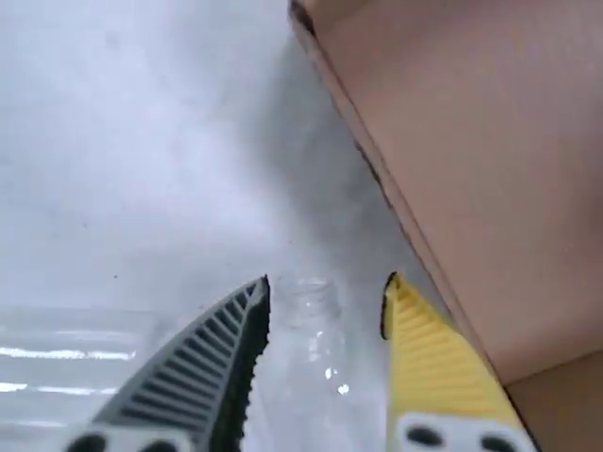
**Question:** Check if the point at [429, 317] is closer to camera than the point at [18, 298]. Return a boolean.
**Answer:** True

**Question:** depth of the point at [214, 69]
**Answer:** 12.8 centimetres.

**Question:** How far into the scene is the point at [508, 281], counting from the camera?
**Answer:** 14.6 centimetres.

